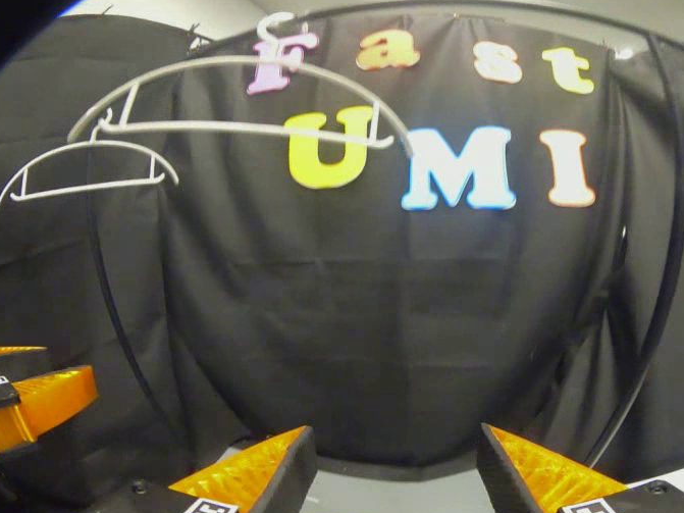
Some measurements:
What's the distance from my viewpoint to the surface at x=404, y=329? -> 0.965 m
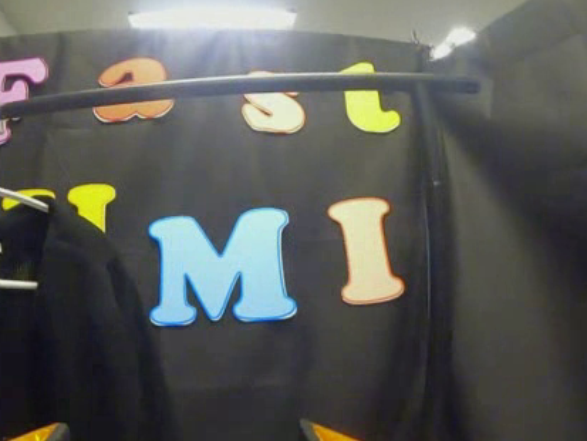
What's the distance from my viewpoint to the rail at x=157, y=91? -> 0.366 m
